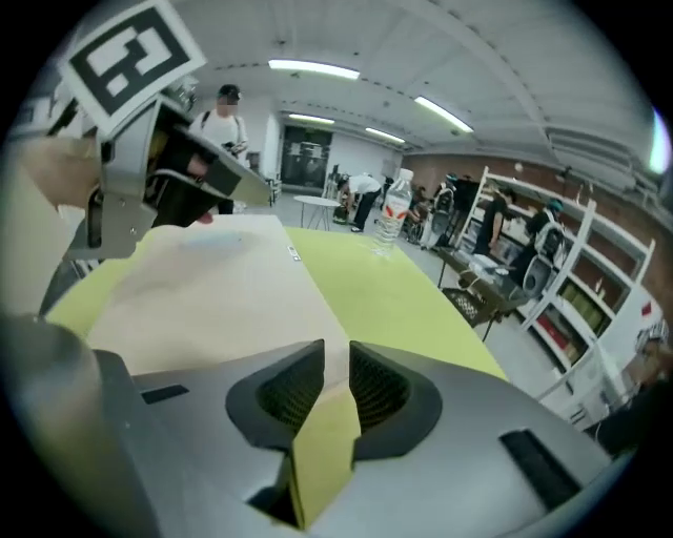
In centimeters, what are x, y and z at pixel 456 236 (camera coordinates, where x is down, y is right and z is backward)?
(-69.3, 292.6, -329.1)

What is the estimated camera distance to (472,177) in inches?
111.17

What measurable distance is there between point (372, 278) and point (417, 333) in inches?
5.64

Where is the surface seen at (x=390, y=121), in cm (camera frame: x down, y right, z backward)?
(-397.5, 149.2, -335.2)

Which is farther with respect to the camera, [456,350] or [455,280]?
[455,280]

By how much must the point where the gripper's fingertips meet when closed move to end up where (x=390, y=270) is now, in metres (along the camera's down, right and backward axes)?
(-0.040, 0.140, -0.271)

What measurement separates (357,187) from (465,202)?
259.3cm

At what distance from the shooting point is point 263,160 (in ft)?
10.975

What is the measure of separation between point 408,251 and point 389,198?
2711 mm

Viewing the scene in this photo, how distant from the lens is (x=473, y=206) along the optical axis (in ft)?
8.099

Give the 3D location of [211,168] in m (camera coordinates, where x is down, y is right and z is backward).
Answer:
(-0.074, -0.094, -0.091)

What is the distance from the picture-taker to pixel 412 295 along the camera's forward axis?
1.004 ft

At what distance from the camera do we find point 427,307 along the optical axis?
0.930ft

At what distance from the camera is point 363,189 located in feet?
8.561

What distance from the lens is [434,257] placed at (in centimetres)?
286.7

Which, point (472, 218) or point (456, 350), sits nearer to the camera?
point (456, 350)

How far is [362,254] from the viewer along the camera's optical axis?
0.417 meters

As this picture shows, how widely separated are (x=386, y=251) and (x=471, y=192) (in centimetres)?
396.2

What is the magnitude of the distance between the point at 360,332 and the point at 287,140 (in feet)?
20.953

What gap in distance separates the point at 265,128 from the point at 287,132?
6.002ft

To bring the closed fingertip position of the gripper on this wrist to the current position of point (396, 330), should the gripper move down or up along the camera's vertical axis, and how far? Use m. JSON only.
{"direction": "down", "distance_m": 0.048}

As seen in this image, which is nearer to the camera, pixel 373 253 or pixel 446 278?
pixel 373 253

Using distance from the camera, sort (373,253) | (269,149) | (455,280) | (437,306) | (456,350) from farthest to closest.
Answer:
(269,149)
(455,280)
(373,253)
(437,306)
(456,350)

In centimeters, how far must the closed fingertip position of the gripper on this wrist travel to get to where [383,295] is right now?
20.9

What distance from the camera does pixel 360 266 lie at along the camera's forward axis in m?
0.366

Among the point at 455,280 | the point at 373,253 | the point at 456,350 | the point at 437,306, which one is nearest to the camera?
the point at 456,350

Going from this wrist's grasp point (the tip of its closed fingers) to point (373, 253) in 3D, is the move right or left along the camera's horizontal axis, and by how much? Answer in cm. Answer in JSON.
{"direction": "right", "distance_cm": 11.2}
